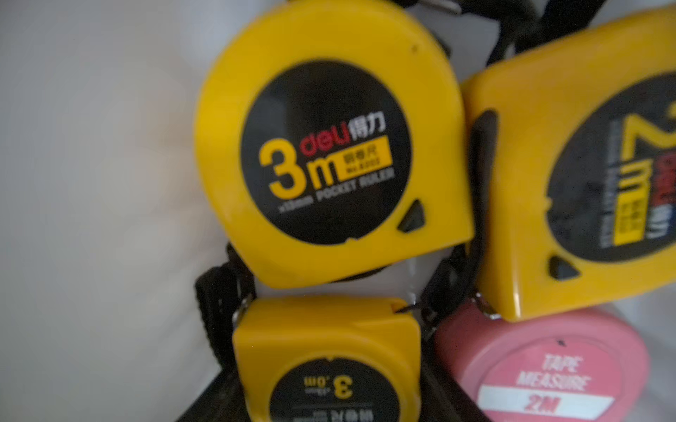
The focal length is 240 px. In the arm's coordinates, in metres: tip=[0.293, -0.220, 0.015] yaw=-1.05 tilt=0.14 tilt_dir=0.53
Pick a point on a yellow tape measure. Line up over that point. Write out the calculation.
Yellow tape measure: at (326, 328)
Where the gripper would land: (334, 353)
Gap right in the image ~ -0.002 m
Gap up in the image ~ 0.029 m
Image right, in the arm's axes = (cos(yaw), sin(yaw)) = (cos(-1.05), sin(-1.05)) = (0.498, -0.867)
Image up, in the arm's axes = (-sin(yaw), cos(yaw)) = (0.867, 0.498)
Move = gap right * image right + gap up * image up = -0.002 * (0.498, -0.867) + 0.029 * (0.867, 0.498) = (0.024, 0.016) m
Goal = tip + move = (0.293, -0.220) + (0.024, 0.016) = (0.317, -0.204) m
Distance to move = sqrt(0.024**2 + 0.016**2) = 0.029 m
Lined up already (within 0.02 m)? 0.029 >= 0.02, so no
